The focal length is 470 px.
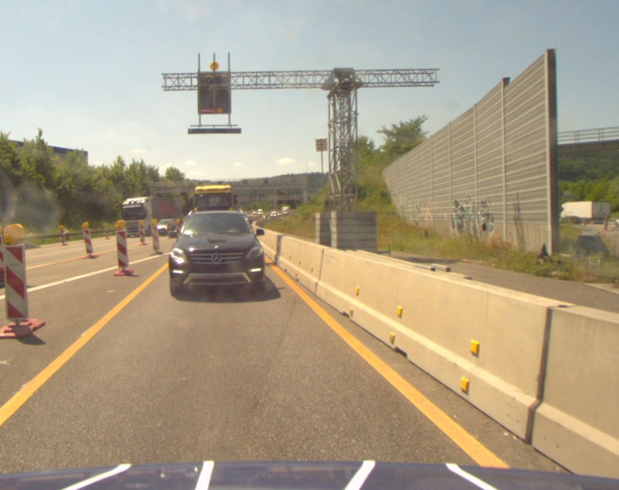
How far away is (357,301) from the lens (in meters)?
6.75

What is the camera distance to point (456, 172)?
25.3 m

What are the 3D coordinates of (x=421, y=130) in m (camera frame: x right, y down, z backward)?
(12.29, -13.60, -59.35)

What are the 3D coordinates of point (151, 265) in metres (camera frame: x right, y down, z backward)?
(-5.63, 0.74, -15.88)

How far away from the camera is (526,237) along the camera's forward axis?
1628cm

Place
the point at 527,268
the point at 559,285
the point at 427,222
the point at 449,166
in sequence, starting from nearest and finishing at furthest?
1. the point at 559,285
2. the point at 527,268
3. the point at 449,166
4. the point at 427,222

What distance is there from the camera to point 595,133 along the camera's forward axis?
4213cm

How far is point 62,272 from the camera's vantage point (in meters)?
14.4

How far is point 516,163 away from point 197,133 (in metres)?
10.8

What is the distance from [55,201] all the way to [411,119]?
4364 centimetres

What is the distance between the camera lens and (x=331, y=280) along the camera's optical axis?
837cm

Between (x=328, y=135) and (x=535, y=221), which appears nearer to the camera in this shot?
(x=535, y=221)

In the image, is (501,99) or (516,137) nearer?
(516,137)

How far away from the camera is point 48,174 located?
52.5 m

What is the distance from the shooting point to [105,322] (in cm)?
727

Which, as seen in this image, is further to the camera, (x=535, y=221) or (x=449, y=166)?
(x=449, y=166)

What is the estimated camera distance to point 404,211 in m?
39.2

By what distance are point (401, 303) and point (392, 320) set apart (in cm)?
30

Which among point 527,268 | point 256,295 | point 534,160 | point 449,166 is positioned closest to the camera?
point 256,295

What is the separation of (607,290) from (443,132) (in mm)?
17727

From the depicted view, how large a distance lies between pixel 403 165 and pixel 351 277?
33.6 m

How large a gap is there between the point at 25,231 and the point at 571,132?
48.2 meters

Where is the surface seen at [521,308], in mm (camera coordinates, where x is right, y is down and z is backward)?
(3410, 1058, -9069)
